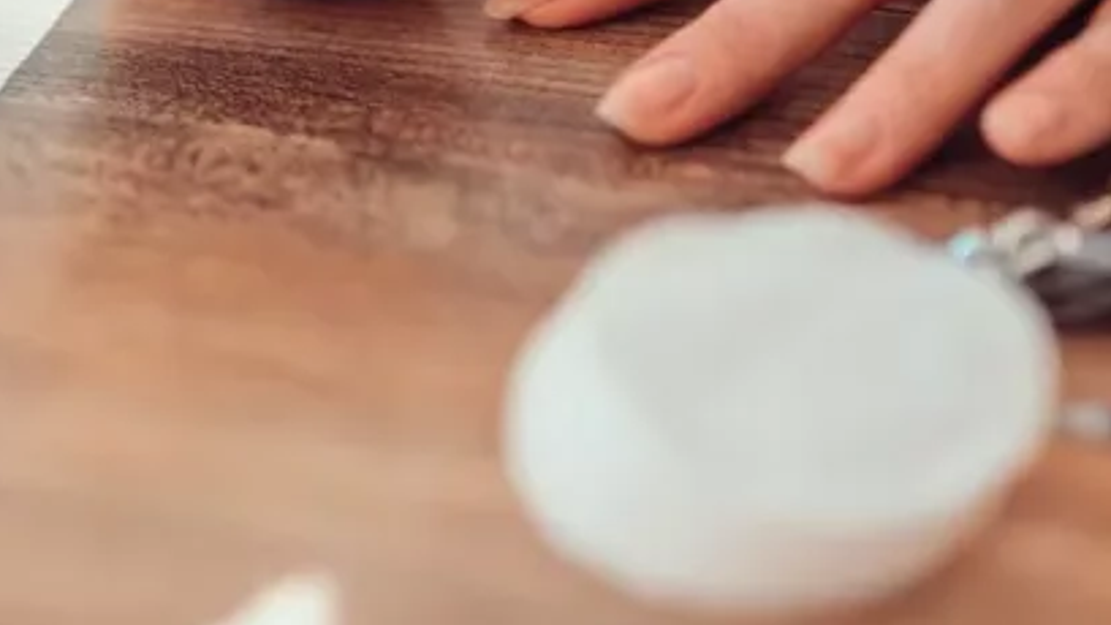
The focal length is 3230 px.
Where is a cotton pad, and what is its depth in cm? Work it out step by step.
Location: (778, 408)
Edges: (506, 441), (1055, 376)
Size in the image = √((1055 - 506)² + (441 - 376)²) = 553 px
Actual size ≈ 6.1 cm
Distance = focal length · actual size / size in the image = 3230 · 6.1 / 553 = 35.6 cm
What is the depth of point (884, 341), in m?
0.363
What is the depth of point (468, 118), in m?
0.437
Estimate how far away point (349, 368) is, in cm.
39.0
